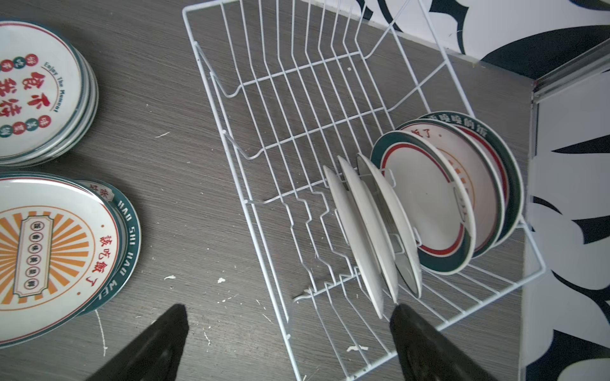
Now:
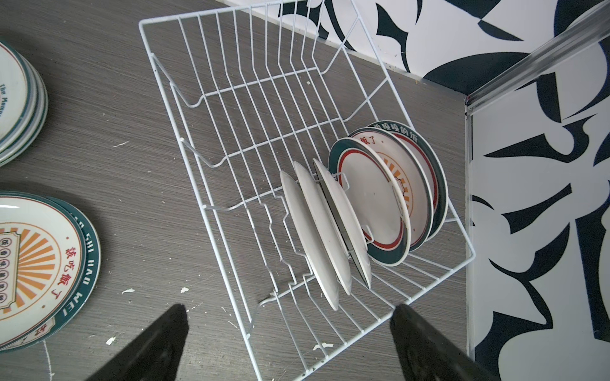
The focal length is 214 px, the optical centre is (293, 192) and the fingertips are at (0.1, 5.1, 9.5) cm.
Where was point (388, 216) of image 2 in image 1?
[442, 218]
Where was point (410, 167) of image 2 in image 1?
[475, 164]
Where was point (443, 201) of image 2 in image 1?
[517, 204]
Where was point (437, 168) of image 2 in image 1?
[510, 167]
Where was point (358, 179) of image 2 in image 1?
[405, 176]
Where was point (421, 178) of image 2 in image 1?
[490, 177]
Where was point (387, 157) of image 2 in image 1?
[445, 152]
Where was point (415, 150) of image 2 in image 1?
[482, 146]
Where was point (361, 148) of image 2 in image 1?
[415, 142]
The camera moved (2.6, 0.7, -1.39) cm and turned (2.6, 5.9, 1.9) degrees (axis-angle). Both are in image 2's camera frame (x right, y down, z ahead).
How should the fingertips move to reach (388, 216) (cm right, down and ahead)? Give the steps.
In image 1: (442, 218)
Lens distortion: small
Without the rotation = (442, 218) rotated by (-2.6, -5.9, -1.9) degrees = (413, 222)
Parallax in x = 413 - 388 = 25 px
Pixels from centre = 413 - 293 = 120 px
Depth = (focal length * move right - pixels from centre * move ahead) / parallax = (214 * 2.6 - 120 * (-1.39)) / 25 = (556.4 - (-166.8)) / 25 = 723.2 / 25 = 28.9 cm
Right of the camera: about 12.8 cm
Down from the camera: about 3.0 cm
Offset = (right, down, depth) - fingertips = (12.8, 3.0, 28.9) - (0.1, 5.1, 9.5) = (12.7, -2.1, 19.4) cm
Would the fingertips close on that exact spot? no
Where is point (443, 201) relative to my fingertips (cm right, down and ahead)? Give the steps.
In image 1: (517, 204)
Lens distortion: small
Without the rotation = (517, 204) rotated by (-2.6, -5.9, -1.9) degrees = (476, 206)
Parallax in x = 476 - 443 = 33 px
Pixels from centre = 476 - 293 = 183 px
Depth = (focal length * move right - pixels from centre * move ahead) / parallax = (214 * 2.6 - 183 * (-1.39)) / 33 = (556.4 - (-254.37)) / 33 = 810.77 / 33 = 24.6 cm
Right of the camera = (x - centre x) * depth / focal length = (443 - 293) * 24.6 / 214 = 17.2 cm
Down from the camera = (y - centre y) * depth / focal length = (201 - 192) * 24.6 / 214 = 1.0 cm
Offset = (right, down, depth) - fingertips = (17.2, 1.0, 24.6) - (0.1, 5.1, 9.5) = (17.1, -4.1, 15.1) cm
Would the fingertips close on that exact spot? no
